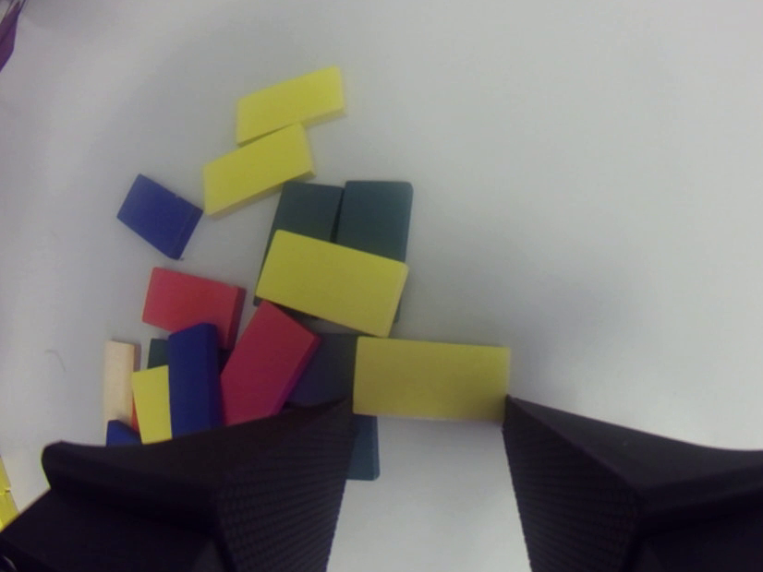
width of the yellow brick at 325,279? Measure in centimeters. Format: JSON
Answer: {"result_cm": 2.1}
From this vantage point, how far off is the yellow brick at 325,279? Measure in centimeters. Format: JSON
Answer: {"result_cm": 11.6}
